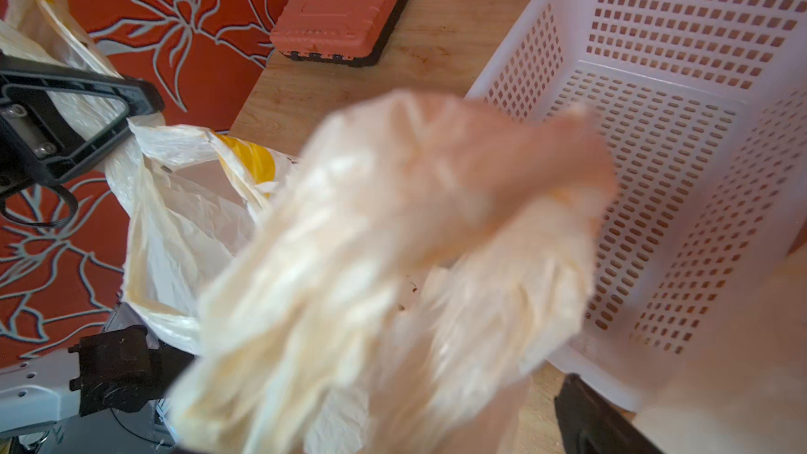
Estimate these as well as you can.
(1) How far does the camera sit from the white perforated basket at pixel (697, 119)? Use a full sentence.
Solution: The white perforated basket at pixel (697, 119) lies at roughly 12.9 in from the camera.
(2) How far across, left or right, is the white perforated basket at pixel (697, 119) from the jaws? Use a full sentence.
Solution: Laterally, the white perforated basket at pixel (697, 119) lies away from the gripper tips by 11.9 in right.
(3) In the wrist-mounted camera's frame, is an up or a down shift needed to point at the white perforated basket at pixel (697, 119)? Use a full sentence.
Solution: To face the white perforated basket at pixel (697, 119) head-on, the arm should shift in its camera frame up.
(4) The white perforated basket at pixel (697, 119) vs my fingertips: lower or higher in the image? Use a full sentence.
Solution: In the image, the white perforated basket at pixel (697, 119) appears higher than the fingertips.
